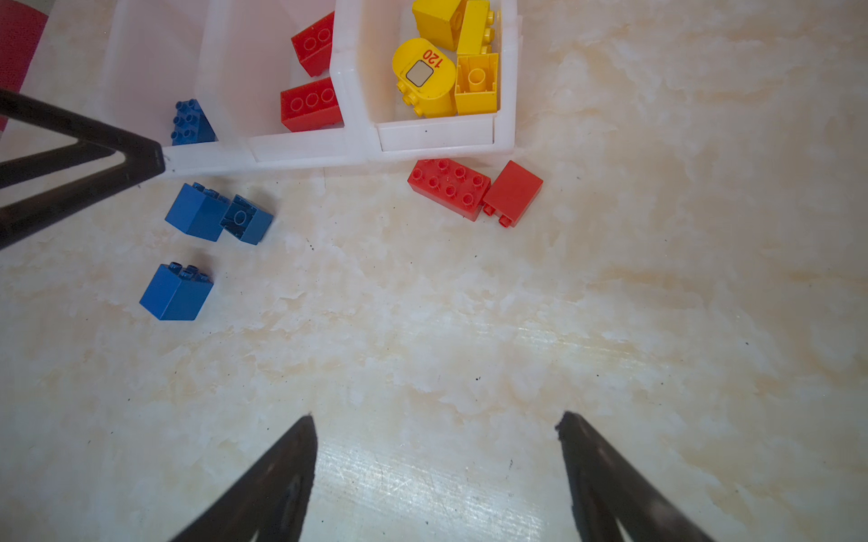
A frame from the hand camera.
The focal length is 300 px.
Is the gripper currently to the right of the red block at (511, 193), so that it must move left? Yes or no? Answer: No
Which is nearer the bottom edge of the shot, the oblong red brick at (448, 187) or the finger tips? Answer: The finger tips
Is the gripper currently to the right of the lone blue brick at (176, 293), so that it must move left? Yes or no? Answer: Yes
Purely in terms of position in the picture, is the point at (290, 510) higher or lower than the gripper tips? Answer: Lower
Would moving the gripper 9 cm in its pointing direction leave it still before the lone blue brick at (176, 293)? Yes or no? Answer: Yes
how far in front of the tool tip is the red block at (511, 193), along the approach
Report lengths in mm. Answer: 178 mm
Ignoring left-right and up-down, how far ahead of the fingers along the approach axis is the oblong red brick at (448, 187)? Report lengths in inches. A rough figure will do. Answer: 7 in
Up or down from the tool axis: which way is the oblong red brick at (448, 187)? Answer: Up
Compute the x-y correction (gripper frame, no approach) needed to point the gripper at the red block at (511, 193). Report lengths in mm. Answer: Right: 59 mm and up: 27 mm
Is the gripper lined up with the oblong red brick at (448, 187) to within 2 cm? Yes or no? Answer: No
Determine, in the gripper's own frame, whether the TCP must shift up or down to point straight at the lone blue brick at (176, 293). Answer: Down
